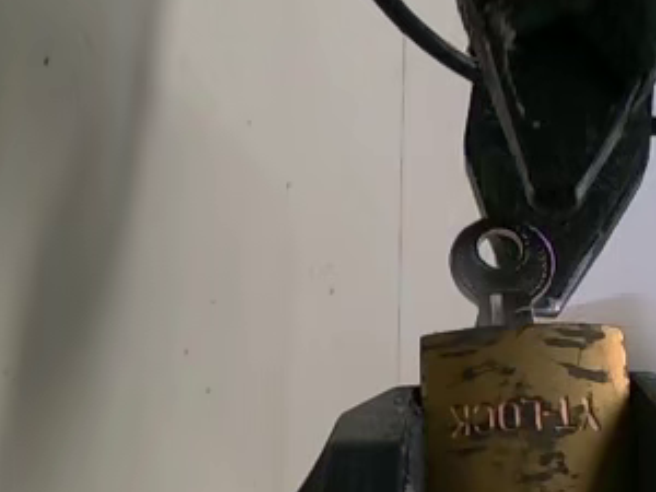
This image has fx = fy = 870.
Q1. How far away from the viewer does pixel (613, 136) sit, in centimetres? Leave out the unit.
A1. 10.2

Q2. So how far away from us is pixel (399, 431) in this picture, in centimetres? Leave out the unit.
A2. 8.1

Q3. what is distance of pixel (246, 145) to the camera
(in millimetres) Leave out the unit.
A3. 313

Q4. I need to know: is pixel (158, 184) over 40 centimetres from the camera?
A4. Nope.

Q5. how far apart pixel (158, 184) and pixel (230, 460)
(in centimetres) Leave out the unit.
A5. 8.3

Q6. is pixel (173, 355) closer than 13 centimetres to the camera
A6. Nope.

